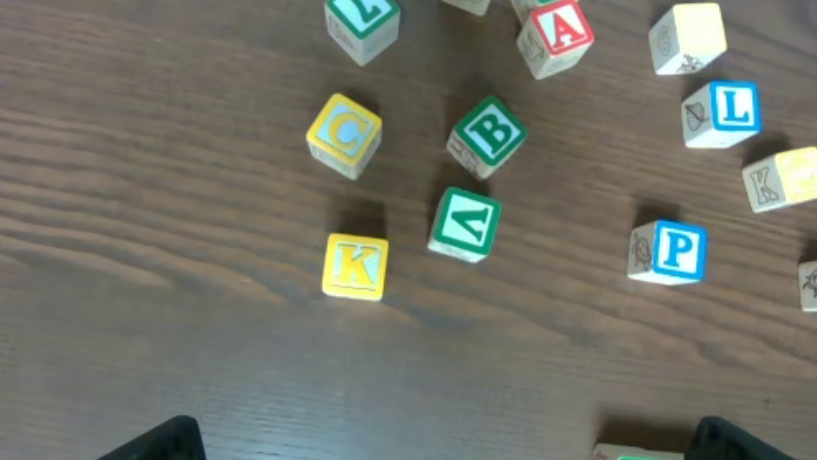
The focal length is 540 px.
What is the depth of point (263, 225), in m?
0.29
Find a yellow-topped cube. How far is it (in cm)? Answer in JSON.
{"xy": [356, 257], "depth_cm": 26.9}
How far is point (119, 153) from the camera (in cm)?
28.9
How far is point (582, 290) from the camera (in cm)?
31.4
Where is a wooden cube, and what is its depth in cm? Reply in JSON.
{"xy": [687, 37], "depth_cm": 31.0}
